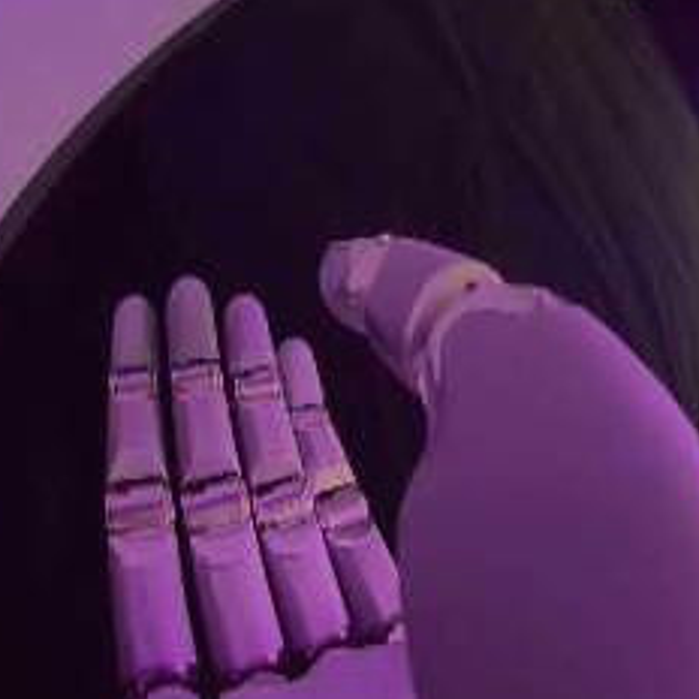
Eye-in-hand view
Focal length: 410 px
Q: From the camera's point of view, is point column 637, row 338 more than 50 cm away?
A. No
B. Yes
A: B. Yes
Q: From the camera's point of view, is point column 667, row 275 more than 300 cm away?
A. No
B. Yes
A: A. No
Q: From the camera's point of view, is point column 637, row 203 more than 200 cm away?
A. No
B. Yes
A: A. No
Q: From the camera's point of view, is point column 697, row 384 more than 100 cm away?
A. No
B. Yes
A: B. Yes
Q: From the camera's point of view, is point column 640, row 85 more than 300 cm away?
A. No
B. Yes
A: A. No
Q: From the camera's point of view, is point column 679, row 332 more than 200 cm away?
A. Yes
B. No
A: B. No
